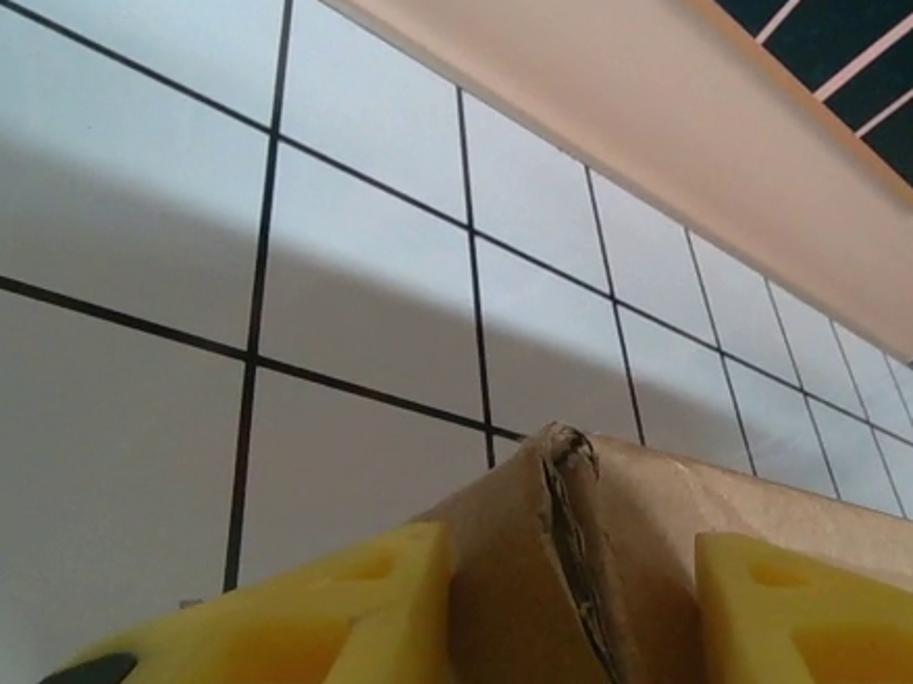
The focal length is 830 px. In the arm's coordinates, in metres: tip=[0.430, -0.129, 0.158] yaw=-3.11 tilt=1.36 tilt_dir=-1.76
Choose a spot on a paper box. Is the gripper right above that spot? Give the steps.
Paper box: pixel (520, 603)
Spot straight below the gripper: (567, 572)
Error right in the picture ≈ -0.010 m
Error up in the picture ≈ -0.008 m
Picture right, in the arm's axes = (cos(yaw), sin(yaw)) = (cos(-3.11), sin(-3.11)) = (-1.000, -0.032)
Picture up, in the arm's axes = (-sin(yaw), cos(yaw)) = (0.032, -1.000)
Move = error right · picture right + error up · picture up = -0.010 · (-1.000, -0.032) + (-0.008) · (0.032, -1.000) = (0.010, 0.008) m
Goal = tip + move = (0.430, -0.129) + (0.010, 0.008) = (0.440, -0.121) m
Distance to move = √(0.010² + 0.008²) = 0.013 m
Lined up (within 0.02 m)? 0.013 < 0.02, so yes
